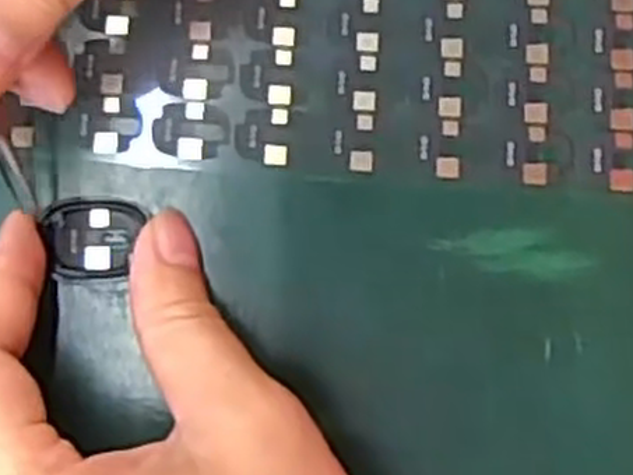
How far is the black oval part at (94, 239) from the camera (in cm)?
25.4
